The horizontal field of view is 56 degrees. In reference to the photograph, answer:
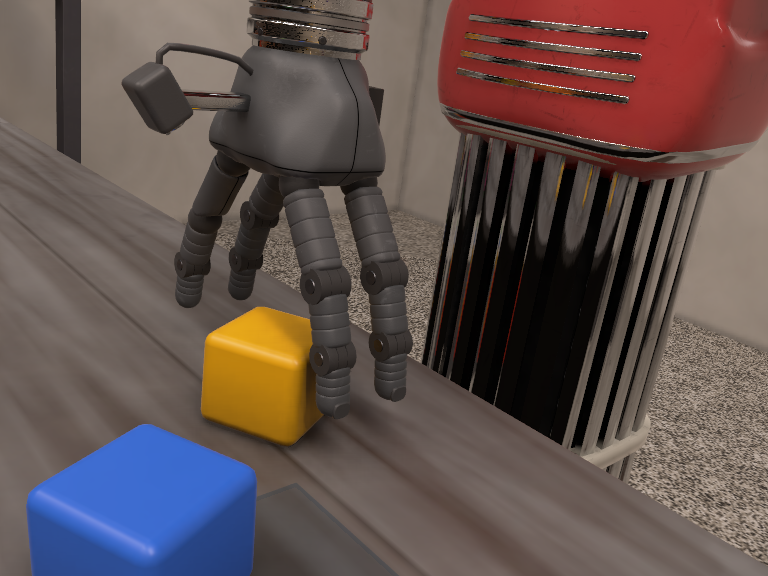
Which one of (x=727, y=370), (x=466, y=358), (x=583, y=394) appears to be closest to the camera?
(x=583, y=394)

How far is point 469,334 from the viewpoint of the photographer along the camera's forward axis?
81.0 cm

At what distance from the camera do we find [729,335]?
3.078 m

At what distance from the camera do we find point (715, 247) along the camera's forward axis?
10.098 ft

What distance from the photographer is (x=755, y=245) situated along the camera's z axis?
2.955m

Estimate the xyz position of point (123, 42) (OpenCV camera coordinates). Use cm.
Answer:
(-112.6, -106.2, 309.6)

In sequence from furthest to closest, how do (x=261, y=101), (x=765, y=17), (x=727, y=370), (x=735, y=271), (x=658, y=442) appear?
1. (x=735, y=271)
2. (x=727, y=370)
3. (x=658, y=442)
4. (x=765, y=17)
5. (x=261, y=101)

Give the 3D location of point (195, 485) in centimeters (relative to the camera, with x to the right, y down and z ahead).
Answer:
(-6.2, 6.4, 23.4)

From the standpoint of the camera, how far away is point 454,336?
2.717 feet

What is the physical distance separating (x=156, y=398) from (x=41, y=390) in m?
0.058

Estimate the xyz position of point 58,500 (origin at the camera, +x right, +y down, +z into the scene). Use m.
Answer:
(-0.100, 0.066, 0.221)

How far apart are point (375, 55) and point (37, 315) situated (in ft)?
12.453

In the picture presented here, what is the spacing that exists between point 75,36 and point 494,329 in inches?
51.98

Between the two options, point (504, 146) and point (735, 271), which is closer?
point (504, 146)

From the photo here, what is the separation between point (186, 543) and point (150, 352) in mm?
235

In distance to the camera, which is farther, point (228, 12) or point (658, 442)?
point (228, 12)

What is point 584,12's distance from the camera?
640 mm

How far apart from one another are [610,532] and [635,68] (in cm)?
43.6

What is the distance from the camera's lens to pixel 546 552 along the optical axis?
1.009ft

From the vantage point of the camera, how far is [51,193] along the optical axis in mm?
742

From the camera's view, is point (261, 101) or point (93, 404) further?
point (93, 404)

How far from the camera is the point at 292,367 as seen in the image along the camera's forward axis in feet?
1.110

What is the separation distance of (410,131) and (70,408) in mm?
4144
